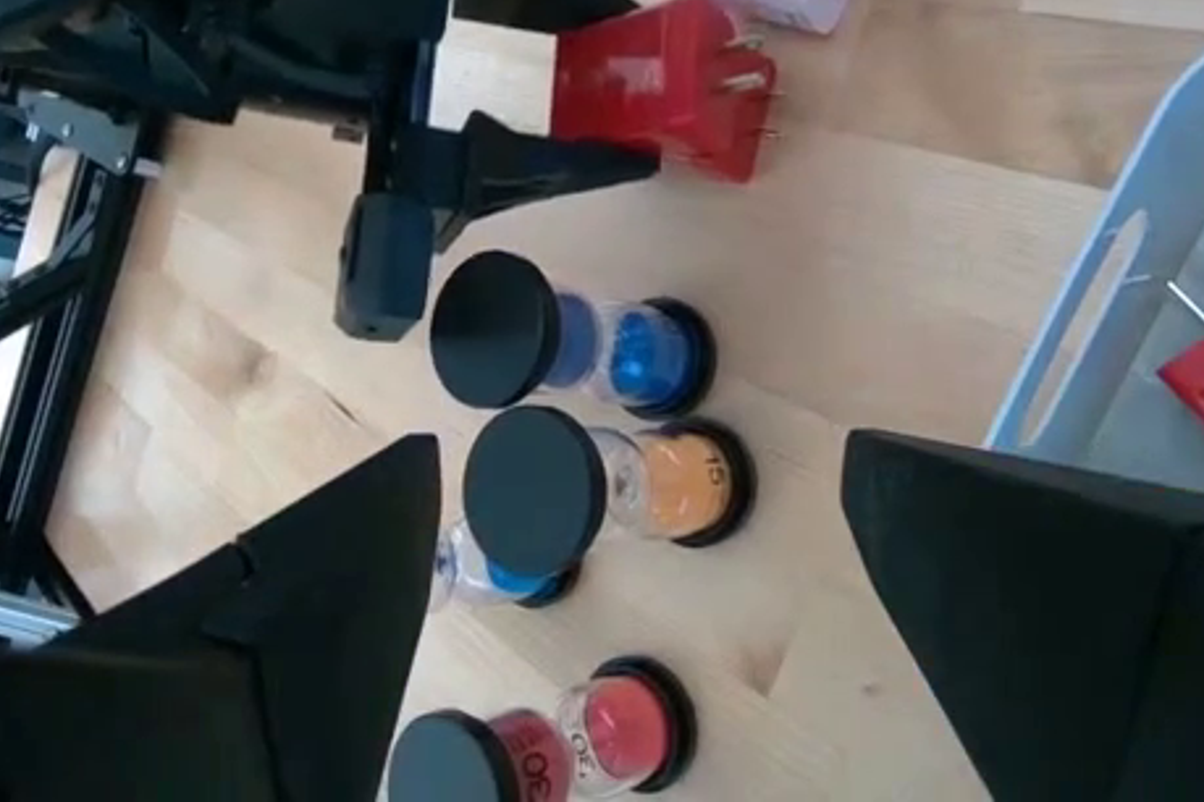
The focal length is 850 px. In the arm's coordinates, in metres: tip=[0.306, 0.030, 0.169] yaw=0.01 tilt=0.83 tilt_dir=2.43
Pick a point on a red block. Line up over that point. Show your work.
Red block: pixel (662, 69)
Going straight down, the gripper lands at: (1006, 465)
Error right in the picture ≈ -0.080 m
Error up in the picture ≈ 0.126 m
Picture right, in the arm's axes = (cos(yaw), sin(yaw)) = (cos(0.01), sin(0.01)) = (1.000, 0.010)
Picture up, in the arm's axes = (-sin(yaw), cos(yaw)) = (-0.010, 1.000)
Move = error right × picture right + error up × picture up = -0.080 × (1.000, 0.010) + 0.126 × (-0.010, 1.000) = (-0.081, 0.125) m
Goal = tip + move = (0.306, 0.030) + (-0.081, 0.125) = (0.225, 0.155) m
Length of the move = √((-0.081)² + 0.125²) = 0.149 m
Lined up already (within 0.02 m)? 0.149 ≥ 0.02, so no
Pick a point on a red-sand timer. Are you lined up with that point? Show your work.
Red-sand timer: pixel (596, 750)
Going straight down, the gripper lands at: (1006, 465)
Error right in the picture ≈ -0.125 m
Error up in the picture ≈ -0.097 m
Picture right, in the arm's axes = (cos(yaw), sin(yaw)) = (cos(0.01), sin(0.01)) = (1.000, 0.010)
Picture up, in the arm's axes = (-sin(yaw), cos(yaw)) = (-0.010, 1.000)
Move = error right × picture right + error up × picture up = -0.125 × (1.000, 0.010) + (-0.097) × (-0.010, 1.000) = (-0.124, -0.098) m
Goal = tip + move = (0.306, 0.030) + (-0.124, -0.098) = (0.182, -0.068) m
Length of the move = √((-0.124)² + (-0.098)²) = 0.158 m
Lined up (within 0.02 m)? 0.158 ≥ 0.02, so no
